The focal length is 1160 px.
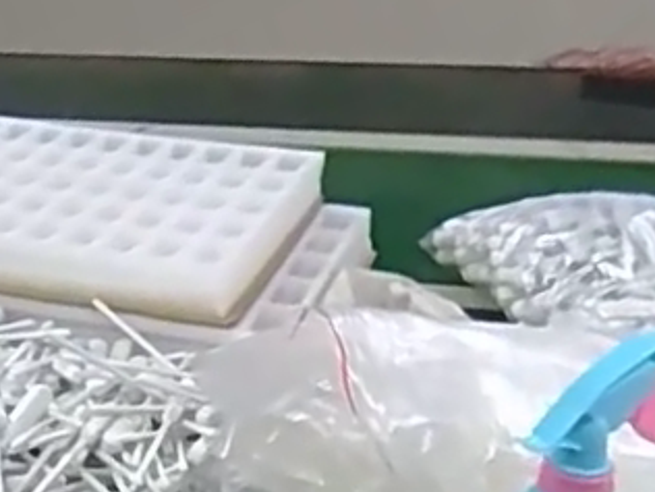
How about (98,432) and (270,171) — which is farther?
(270,171)

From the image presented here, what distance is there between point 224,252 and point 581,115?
751 millimetres

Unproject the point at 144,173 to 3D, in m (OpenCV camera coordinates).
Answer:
(-0.153, -0.061, 0.965)

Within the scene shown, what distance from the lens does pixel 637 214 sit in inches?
34.99

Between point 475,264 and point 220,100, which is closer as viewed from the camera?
point 475,264

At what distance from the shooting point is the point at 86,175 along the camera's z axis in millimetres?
962

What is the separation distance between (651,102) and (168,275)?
0.805 meters

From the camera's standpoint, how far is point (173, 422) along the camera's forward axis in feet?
2.416

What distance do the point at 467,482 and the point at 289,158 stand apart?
0.429 meters

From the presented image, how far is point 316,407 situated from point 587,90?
0.914 meters

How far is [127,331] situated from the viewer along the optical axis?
0.833m

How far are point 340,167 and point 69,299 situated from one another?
489 millimetres

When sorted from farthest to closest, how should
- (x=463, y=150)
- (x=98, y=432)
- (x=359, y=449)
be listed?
(x=463, y=150)
(x=98, y=432)
(x=359, y=449)

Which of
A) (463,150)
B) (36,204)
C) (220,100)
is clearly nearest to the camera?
(36,204)

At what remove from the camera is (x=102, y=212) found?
2.913 ft

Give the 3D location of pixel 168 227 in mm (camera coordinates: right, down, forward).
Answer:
(-118, -14, 862)

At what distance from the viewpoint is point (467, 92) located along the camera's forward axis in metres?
1.491

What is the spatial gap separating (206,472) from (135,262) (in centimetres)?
18.7

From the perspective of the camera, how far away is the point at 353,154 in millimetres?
1294

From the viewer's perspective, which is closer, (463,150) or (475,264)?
(475,264)

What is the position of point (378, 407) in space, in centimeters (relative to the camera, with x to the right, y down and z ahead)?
(2.6, 8.5, 62.1)

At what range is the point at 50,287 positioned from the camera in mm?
831

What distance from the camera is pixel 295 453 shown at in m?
0.666
